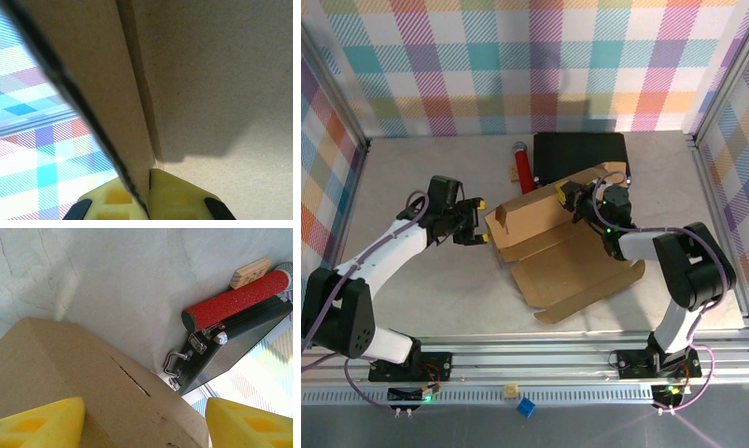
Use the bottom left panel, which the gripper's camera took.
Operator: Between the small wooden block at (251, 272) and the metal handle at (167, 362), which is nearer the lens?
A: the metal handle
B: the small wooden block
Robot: B
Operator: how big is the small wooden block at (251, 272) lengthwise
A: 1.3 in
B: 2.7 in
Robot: B
